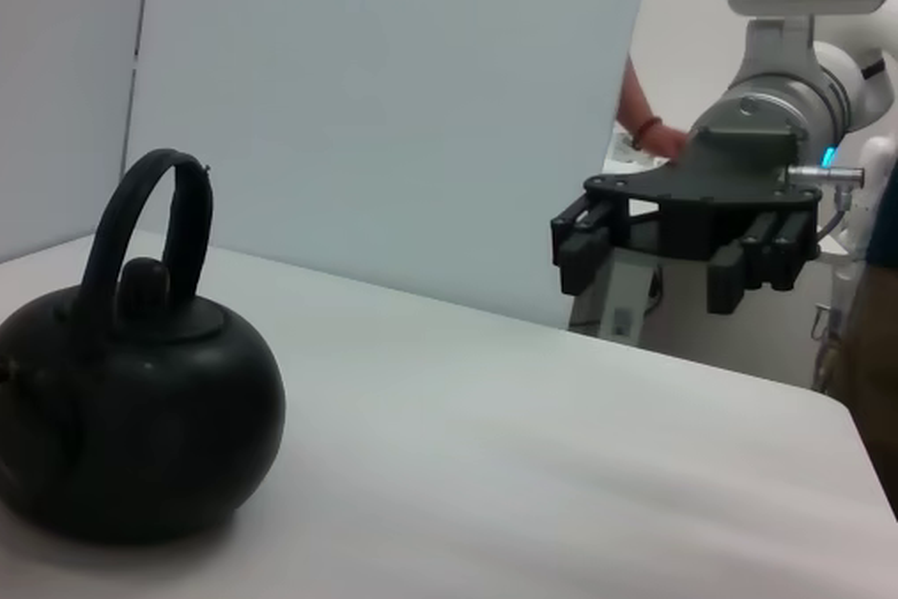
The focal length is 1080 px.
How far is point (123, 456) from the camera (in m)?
0.401
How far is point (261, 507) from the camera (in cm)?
47.8
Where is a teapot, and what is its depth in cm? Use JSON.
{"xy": [124, 419], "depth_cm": 40.2}
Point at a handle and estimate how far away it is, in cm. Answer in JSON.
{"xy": [192, 210], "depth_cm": 46.6}
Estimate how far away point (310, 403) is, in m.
0.604
